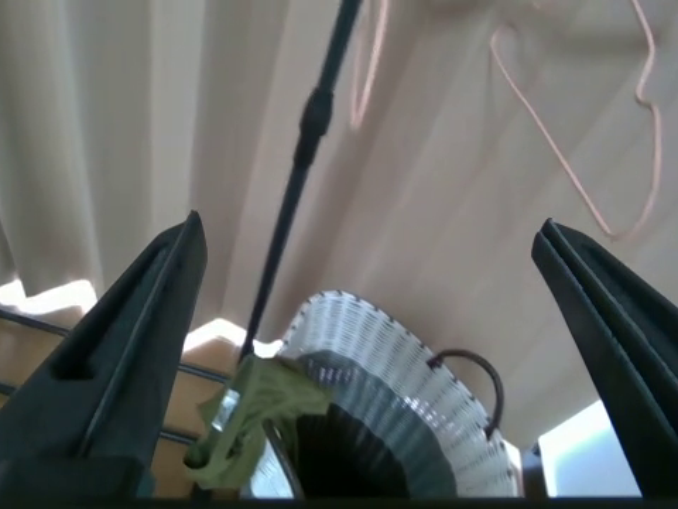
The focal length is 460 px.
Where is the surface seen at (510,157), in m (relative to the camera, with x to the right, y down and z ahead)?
(0.282, -0.159, 0.753)

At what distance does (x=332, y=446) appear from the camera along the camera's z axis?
1.012m

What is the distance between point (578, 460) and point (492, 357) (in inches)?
11.51

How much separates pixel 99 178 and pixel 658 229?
3.336 ft

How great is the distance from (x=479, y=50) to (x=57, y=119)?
692 mm

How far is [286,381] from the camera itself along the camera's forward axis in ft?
1.962

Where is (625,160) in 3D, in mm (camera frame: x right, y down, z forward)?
(451, -148, 718)

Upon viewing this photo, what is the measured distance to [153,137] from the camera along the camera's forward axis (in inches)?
30.20

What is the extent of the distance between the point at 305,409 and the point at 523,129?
532 mm

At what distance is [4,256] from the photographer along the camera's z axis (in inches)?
40.38

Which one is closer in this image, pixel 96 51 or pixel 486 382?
pixel 96 51

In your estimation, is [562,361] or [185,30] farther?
[562,361]

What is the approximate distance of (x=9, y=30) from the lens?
25.28 inches

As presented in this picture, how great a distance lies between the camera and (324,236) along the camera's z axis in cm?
95.1

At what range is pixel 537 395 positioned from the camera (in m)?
1.162

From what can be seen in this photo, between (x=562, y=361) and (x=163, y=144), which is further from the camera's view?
(x=562, y=361)

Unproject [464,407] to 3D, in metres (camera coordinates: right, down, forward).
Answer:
(0.206, 0.253, 0.756)

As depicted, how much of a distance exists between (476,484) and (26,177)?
95.6cm

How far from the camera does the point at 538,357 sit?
42.42 inches

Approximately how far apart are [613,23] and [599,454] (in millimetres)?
867

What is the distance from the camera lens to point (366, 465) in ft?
3.224
